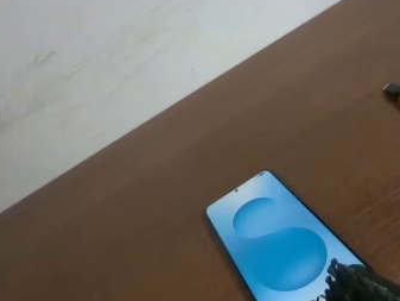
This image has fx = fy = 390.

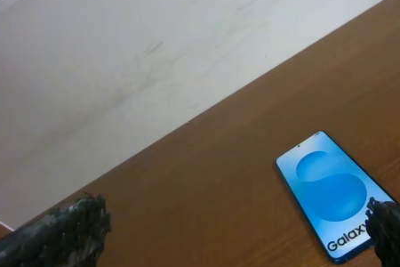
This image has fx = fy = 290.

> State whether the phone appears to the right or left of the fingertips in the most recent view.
right
